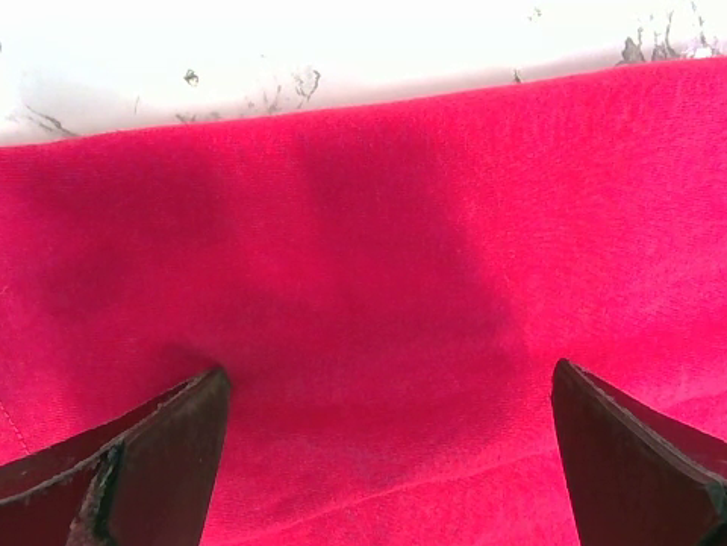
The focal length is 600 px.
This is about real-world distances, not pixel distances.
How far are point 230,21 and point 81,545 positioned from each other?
0.105 meters

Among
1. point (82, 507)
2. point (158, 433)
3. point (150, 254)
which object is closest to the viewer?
point (82, 507)

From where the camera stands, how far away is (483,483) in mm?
170

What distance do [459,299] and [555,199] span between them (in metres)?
0.033

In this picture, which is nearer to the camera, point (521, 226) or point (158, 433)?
point (158, 433)

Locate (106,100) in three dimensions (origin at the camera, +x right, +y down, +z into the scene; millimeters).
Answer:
(-55, -37, 133)

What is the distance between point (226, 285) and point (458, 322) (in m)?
0.057

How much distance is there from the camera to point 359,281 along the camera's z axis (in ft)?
0.467

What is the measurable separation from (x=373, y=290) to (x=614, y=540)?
0.074m

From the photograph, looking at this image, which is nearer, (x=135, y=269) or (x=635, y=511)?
(x=635, y=511)

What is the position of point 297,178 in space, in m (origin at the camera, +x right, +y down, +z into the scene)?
(-0.014, -0.020, 0.131)

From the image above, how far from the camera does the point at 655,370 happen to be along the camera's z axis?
0.525ft

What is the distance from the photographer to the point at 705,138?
0.142 meters

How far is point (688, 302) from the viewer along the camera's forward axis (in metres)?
0.160

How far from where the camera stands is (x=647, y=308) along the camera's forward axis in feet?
0.516

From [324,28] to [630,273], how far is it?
97 mm

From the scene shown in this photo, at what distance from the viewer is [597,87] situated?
13.5 centimetres

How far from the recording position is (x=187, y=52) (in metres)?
0.132

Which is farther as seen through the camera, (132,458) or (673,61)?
(673,61)

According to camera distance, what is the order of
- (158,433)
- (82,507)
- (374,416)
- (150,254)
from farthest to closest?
(374,416), (150,254), (158,433), (82,507)

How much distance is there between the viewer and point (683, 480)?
0.255ft

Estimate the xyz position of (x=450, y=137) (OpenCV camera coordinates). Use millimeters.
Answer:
(19, -30, 133)
